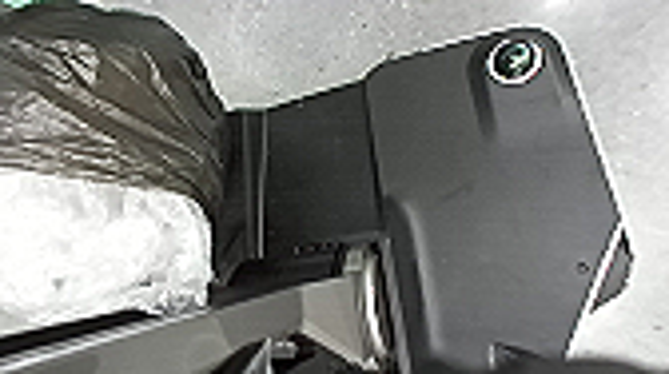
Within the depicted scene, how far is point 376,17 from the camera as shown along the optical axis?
770mm

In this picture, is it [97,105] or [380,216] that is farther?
[380,216]

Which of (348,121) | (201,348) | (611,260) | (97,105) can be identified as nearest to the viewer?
(201,348)

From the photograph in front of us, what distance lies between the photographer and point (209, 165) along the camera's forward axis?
35.0 cm

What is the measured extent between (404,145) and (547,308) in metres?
0.247

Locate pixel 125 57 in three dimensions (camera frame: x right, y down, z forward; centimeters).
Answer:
(-17.8, -11.1, 30.9)

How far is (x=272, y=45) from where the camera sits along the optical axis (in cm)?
85.0

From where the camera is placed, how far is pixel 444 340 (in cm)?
41.5

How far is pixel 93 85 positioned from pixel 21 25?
0.218ft

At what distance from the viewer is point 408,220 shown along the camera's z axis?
0.452 metres

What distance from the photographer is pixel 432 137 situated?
458mm

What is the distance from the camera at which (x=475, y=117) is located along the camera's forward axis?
1.446 ft

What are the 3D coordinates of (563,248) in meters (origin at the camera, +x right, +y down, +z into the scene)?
(0.251, 0.068, 0.392)

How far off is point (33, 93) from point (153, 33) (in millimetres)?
124

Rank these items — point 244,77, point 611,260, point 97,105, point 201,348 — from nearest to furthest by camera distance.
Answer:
1. point 201,348
2. point 97,105
3. point 611,260
4. point 244,77

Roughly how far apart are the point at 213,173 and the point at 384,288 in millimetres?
246

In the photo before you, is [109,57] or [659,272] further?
[659,272]

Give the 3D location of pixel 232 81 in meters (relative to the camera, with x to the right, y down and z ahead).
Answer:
(-0.244, -0.256, 0.875)

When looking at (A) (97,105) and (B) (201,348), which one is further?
(A) (97,105)

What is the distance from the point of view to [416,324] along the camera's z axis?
0.426 meters

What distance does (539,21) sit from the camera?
665 millimetres

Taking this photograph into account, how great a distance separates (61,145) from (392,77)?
37.3cm

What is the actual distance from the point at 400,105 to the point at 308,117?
0.542 ft
